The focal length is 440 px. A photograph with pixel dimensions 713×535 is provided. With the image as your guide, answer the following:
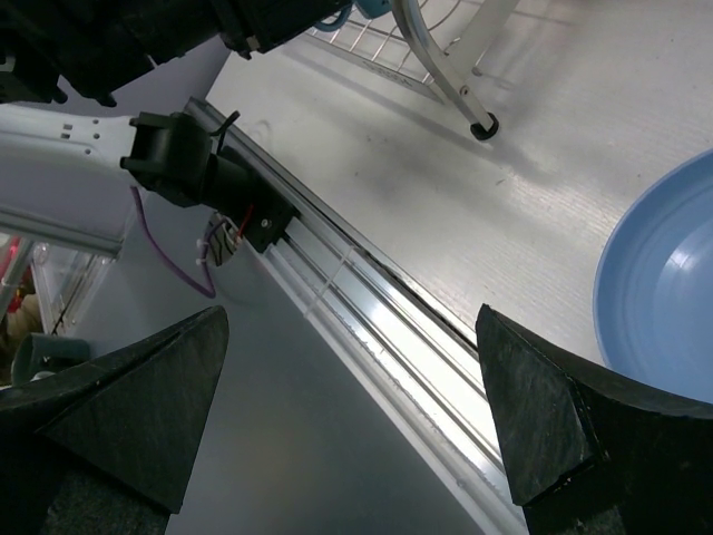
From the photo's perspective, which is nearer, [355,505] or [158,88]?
[355,505]

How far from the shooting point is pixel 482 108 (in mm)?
356

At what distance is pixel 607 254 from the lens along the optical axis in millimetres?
276

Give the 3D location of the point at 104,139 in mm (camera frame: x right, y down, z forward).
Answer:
(-270, -129, 447)

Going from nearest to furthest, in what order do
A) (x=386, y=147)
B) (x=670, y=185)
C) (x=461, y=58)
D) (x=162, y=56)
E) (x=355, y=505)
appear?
(x=670, y=185) < (x=162, y=56) < (x=461, y=58) < (x=355, y=505) < (x=386, y=147)

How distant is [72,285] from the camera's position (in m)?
0.881

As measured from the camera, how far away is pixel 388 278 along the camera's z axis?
16.10 inches

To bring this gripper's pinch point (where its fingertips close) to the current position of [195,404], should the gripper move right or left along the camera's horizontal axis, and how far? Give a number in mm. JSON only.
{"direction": "left", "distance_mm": 43}

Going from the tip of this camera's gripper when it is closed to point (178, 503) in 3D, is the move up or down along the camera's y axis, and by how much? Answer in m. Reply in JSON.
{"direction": "down", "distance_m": 0.044}

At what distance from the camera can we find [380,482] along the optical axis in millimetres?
361

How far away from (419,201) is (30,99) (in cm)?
31.2

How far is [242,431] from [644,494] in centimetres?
47.4

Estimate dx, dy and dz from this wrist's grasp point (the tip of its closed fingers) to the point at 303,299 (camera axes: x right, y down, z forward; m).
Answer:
(-0.061, 0.018, 0.318)

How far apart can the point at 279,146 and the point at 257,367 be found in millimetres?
280

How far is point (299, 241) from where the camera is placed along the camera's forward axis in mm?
497

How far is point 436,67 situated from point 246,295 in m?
0.342

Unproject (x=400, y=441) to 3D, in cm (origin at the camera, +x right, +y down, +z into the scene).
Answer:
(2.9, 14.5, 35.9)

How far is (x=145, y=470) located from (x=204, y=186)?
0.442 meters

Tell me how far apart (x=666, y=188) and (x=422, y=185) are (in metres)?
0.197

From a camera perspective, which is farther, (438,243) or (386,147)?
(386,147)

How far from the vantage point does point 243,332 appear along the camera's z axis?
1.690ft

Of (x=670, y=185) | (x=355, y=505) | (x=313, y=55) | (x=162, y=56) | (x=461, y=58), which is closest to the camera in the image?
(x=670, y=185)

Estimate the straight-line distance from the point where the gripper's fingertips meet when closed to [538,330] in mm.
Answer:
214

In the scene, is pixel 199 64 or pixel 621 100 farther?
pixel 199 64

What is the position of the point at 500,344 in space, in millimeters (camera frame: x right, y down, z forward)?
(39, 23, 124)

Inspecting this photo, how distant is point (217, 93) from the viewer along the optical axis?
0.708 m

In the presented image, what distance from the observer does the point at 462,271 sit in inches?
14.37
